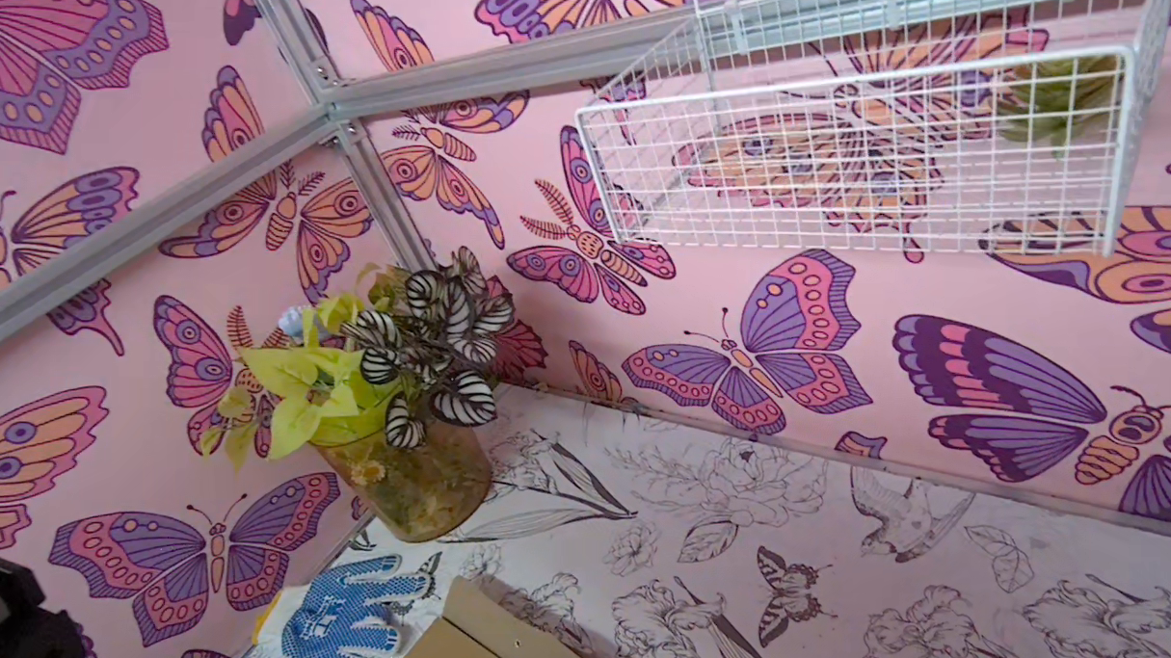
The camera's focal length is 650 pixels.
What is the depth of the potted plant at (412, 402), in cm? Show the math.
Actual span ≈ 21.5 cm
Endpoints: (270, 448), (496, 376)
Span in pixels = sqrt((496 - 270)^2 + (448 - 376)^2) = 237 px
Distance = focal length * actual span / span in pixels = 650 * 21.5 / 237 = 59.0 cm
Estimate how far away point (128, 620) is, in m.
0.711
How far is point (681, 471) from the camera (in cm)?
72.2
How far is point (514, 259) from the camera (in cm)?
80.8
